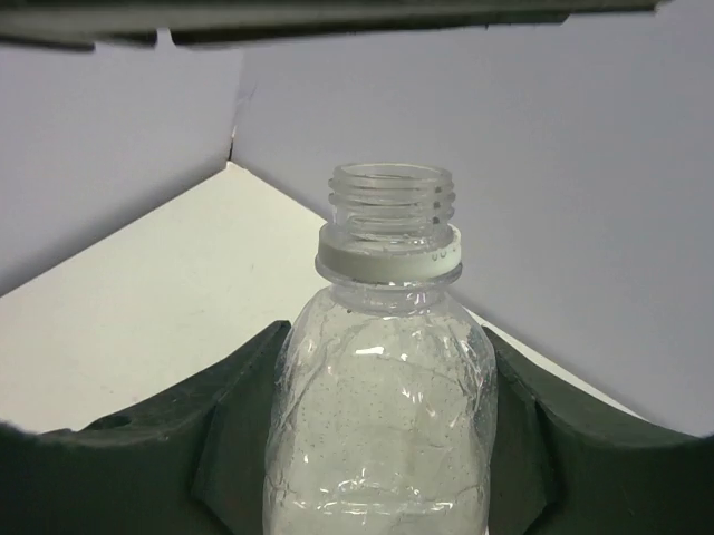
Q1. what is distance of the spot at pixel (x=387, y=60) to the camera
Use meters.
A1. 0.691 m

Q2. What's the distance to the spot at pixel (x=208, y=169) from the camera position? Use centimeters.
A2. 91.2 cm

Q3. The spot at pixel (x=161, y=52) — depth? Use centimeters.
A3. 65.8 cm

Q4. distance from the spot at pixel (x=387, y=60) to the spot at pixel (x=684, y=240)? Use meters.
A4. 0.482 m

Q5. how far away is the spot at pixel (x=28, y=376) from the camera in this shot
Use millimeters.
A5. 586 mm

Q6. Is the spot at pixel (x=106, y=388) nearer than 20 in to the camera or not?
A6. no

